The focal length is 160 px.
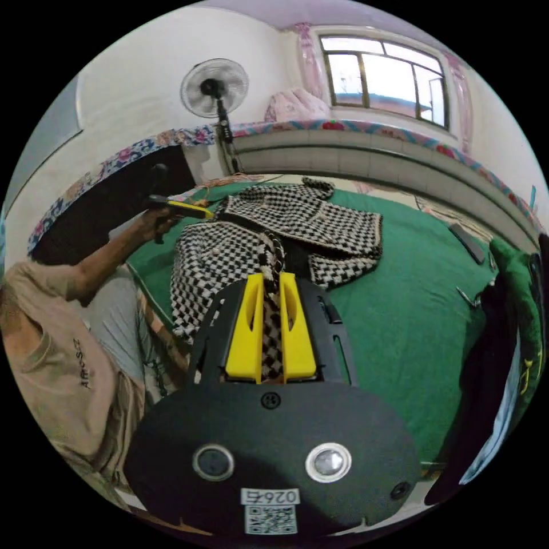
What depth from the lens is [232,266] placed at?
384 mm

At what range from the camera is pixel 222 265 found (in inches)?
15.13

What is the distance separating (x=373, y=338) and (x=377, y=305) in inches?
2.67

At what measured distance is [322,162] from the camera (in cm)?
108.4

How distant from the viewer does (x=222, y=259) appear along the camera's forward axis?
402 millimetres

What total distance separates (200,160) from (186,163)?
0.623ft

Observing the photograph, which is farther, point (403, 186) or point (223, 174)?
point (223, 174)

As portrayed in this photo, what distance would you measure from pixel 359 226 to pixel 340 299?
24.8cm

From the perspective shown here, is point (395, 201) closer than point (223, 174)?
Yes

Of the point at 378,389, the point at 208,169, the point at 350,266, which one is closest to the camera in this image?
the point at 378,389

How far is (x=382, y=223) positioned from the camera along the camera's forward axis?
0.414 m

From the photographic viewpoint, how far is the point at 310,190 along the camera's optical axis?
59.3cm

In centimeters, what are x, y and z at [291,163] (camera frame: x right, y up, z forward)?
(14.7, 101.5, 120.6)

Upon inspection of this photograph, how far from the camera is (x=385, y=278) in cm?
29.6

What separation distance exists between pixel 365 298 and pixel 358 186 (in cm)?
65.7

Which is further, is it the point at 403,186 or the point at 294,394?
the point at 403,186

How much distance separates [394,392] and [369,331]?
0.113 m

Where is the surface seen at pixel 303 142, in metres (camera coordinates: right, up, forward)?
(0.232, 1.100, 1.014)

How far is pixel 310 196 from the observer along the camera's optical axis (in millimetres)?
563

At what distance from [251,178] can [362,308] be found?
1035mm

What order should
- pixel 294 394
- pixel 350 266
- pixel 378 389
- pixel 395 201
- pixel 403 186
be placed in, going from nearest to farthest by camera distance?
1. pixel 294 394
2. pixel 378 389
3. pixel 350 266
4. pixel 395 201
5. pixel 403 186

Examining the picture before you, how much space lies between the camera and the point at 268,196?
565mm

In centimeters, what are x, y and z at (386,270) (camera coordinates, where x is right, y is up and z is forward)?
(25.0, 1.8, 30.8)
